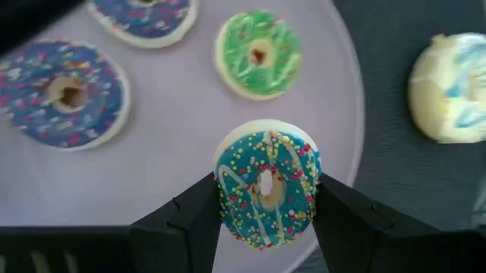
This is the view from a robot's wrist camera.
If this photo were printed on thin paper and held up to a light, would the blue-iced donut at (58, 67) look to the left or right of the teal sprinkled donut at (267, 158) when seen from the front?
Left
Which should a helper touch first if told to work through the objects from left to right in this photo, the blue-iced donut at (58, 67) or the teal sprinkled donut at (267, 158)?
The blue-iced donut
